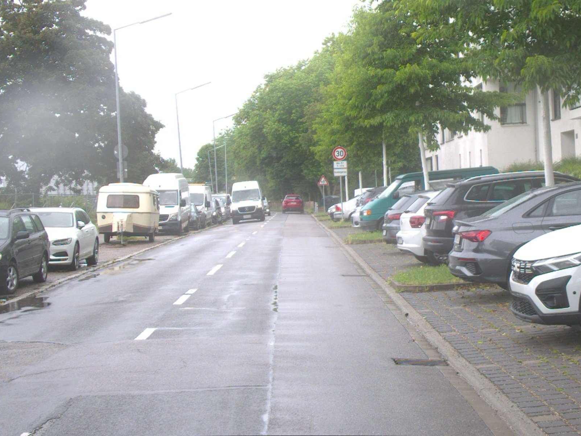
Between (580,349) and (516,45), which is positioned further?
(516,45)

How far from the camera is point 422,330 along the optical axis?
14.8 meters

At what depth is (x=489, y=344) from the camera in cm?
1278

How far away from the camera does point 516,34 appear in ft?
59.2

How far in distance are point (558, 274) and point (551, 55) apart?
315 inches

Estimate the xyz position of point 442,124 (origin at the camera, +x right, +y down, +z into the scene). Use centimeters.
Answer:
(431, -264, 3519)

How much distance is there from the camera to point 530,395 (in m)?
9.59

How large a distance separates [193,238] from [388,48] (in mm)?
24824

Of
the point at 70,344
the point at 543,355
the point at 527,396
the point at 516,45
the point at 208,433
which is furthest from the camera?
the point at 516,45

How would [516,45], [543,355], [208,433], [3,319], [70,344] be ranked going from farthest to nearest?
[3,319]
[516,45]
[70,344]
[543,355]
[208,433]

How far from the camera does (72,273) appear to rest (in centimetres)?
2995

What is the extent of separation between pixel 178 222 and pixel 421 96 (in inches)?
887

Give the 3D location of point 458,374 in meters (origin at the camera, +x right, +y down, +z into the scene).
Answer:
(1.51, 1.40, 11.15)

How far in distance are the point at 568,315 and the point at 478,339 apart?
2.37 metres

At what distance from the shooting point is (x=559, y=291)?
11.0 meters

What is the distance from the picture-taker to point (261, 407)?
9196mm

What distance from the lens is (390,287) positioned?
21.3 m

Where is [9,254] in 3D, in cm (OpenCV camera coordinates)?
(-494, 64, 2191)

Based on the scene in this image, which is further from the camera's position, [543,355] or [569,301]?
[543,355]

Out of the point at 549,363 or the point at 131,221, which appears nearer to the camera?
the point at 549,363

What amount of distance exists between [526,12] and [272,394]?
359 inches

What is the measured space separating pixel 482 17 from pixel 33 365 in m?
8.81

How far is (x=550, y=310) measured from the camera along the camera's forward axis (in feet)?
36.4
